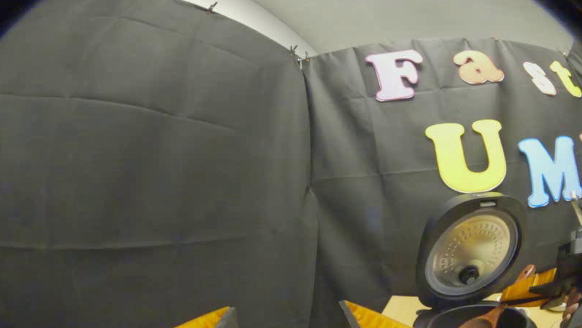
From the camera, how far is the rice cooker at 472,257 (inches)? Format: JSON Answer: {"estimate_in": 12.6}
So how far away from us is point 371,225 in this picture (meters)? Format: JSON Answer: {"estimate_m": 0.910}
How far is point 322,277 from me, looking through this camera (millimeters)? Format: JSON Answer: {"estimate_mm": 941}
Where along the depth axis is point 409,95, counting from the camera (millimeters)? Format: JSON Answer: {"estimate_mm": 963}
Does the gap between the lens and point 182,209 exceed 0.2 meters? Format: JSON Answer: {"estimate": true}
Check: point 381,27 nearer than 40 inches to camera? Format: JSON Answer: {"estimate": false}
